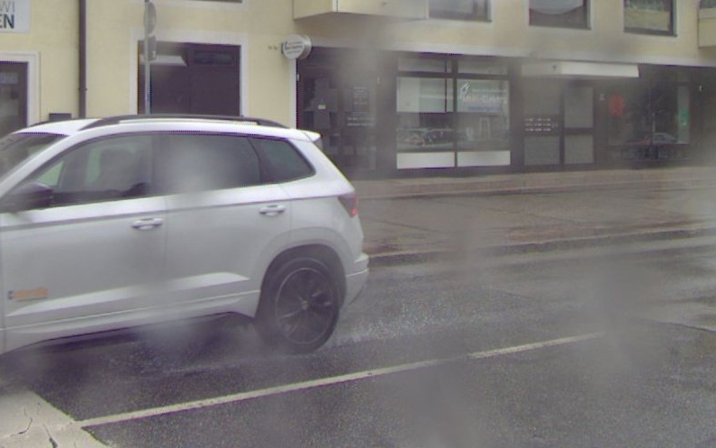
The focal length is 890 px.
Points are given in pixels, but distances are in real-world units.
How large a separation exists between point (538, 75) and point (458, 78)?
263 centimetres

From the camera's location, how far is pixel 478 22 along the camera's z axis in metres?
20.8

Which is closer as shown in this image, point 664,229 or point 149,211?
point 149,211

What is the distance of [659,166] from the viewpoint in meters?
23.3

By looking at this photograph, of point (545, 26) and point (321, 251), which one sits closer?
point (321, 251)

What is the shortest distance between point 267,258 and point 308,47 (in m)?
12.1

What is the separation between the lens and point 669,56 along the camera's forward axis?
2535 cm

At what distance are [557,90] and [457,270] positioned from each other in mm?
16004

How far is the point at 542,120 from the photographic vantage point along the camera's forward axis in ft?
73.2

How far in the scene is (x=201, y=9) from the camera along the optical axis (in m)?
16.0

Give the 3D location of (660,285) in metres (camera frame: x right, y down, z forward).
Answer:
(2.78, 0.52, 9.17)

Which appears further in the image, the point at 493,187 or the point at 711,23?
the point at 711,23

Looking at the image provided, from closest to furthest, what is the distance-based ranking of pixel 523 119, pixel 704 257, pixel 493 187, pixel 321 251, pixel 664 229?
pixel 321 251 → pixel 704 257 → pixel 664 229 → pixel 493 187 → pixel 523 119

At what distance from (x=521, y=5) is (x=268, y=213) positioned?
55.4 feet

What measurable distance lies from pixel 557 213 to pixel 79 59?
830cm

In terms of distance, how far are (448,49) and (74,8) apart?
893 cm

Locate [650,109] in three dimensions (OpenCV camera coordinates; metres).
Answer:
(10.33, -4.06, 34.21)

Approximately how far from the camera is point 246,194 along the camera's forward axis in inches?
233

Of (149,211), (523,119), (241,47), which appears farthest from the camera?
(523,119)

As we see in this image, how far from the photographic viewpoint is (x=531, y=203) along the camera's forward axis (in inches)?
642

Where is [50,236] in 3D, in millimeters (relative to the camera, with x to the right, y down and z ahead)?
(-1773, 86, 4970)

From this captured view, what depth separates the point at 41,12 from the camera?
46.1ft

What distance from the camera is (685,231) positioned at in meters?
14.2
